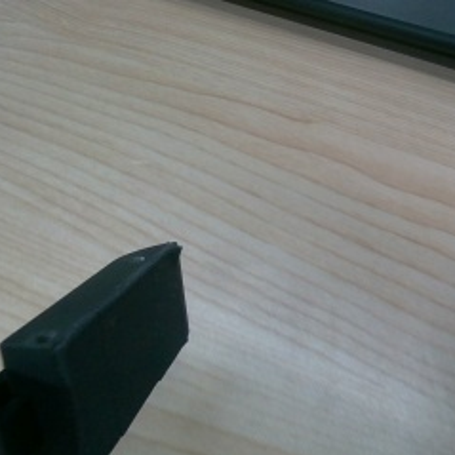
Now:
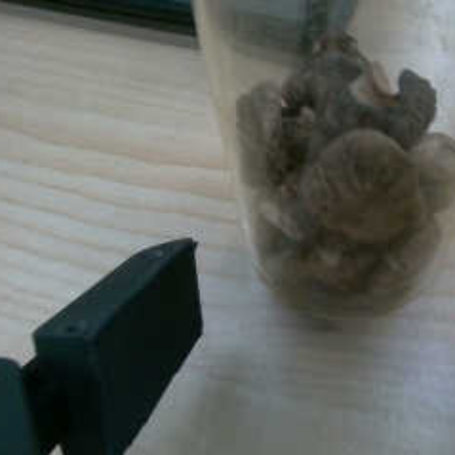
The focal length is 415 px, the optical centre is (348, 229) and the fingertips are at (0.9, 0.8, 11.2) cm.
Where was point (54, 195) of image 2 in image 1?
[413, 249]
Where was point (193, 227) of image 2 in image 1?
out of view
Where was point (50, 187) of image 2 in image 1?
[407, 239]
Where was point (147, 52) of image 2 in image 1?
[446, 91]
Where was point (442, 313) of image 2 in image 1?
out of view
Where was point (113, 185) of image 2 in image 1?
out of view
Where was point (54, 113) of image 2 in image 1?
[379, 151]
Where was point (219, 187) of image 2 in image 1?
out of view
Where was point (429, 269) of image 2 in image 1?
out of view
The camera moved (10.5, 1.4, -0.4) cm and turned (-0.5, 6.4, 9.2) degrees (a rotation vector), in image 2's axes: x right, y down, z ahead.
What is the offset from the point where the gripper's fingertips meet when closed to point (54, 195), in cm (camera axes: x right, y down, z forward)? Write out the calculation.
Same point in image 1: (413, 249)
Lens distortion: small
Corrected for the turn = (413, 249) rotated by (0.5, -6.4, -9.2) degrees = (368, 238)
Parallax in x = 368 − 54 = 314 px
Pixels from centre = 368 − 348 = 20 px
Depth = (focal length × move right − pixels from centre × move ahead) ÷ parallax = (415 × 10.5 − 20 × (-0.4)) ÷ 314 = (4357.5 − (-8)) ÷ 314 = 4365.5 ÷ 314 = 13.9 cm
Right of the camera ≈ -10.0 cm
Down from the camera ≈ -1.2 cm
From the fingertips = (right, down, depth) − fingertips = (-10.0, -1.2, 13.9) − (0.9, 0.8, 11.2) = (-10.9, -2.0, 2.7) cm
Is that point where the fingertips would close? no
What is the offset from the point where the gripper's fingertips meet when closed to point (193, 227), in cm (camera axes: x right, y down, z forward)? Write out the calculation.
Same point in image 1: out of view, so can't triangulate
Depth ≈ 13.3 cm
Right of the camera = (x − centre x) × depth ÷ focal length = (193 − 348) × 13.3 ÷ 415 = -5.0 cm
Down from the camera = (y − centre y) × depth ÷ focal length = (227 − 229) × 13.3 ÷ 415 = -0.1 cm
From the fingertips = (right, down, depth) − fingertips = (-5.0, -0.1, 13.3) − (0.9, 0.8, 11.2) = (-5.9, -0.9, 2.1) cm
Is that point where the fingertips would close? no
